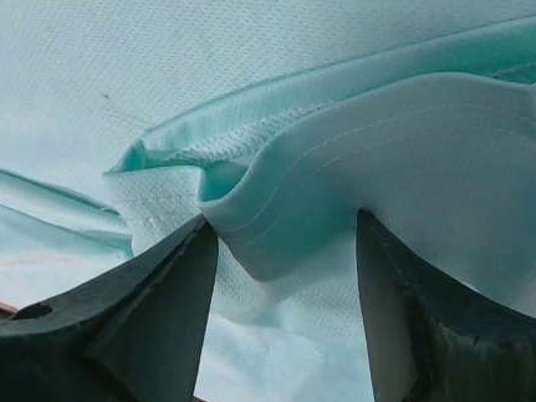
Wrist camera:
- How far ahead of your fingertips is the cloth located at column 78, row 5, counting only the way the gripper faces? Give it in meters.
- 0.038 meters
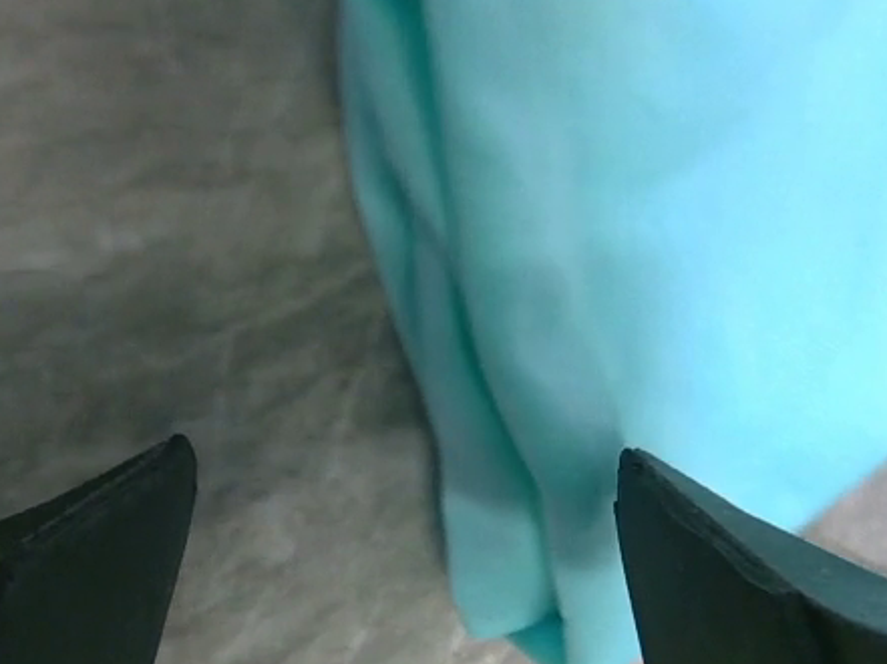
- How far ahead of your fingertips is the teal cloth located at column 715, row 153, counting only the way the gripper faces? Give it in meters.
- 0.054 meters
